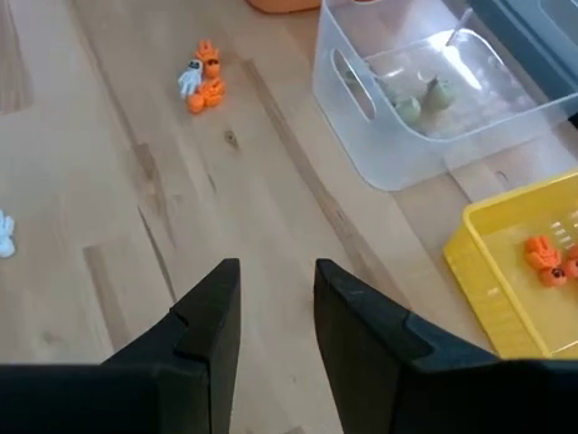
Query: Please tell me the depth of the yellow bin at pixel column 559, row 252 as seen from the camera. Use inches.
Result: Approximately 11.2 inches.
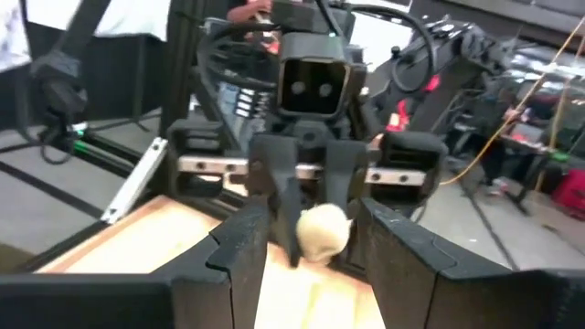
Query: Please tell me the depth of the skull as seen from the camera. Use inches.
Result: Approximately 5.0 inches.
